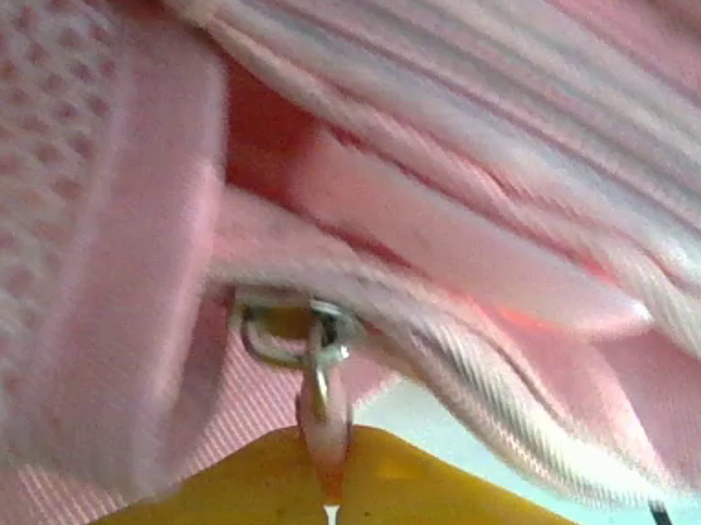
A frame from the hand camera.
Prompt: the 3d offset from hand to the bag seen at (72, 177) in hand frame
Give it in centimeters. Use a full sentence.
Response: The end effector reaches the bag with its fingertips after moving 2.4 cm to the left, 4.5 cm up and 0.7 cm back.

